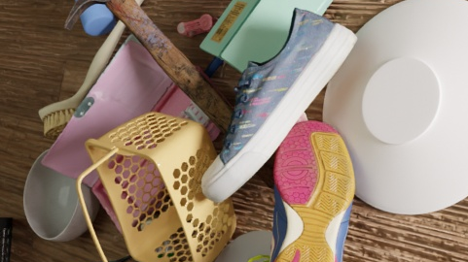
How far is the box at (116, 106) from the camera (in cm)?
116.1
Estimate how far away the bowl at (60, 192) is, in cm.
129.1
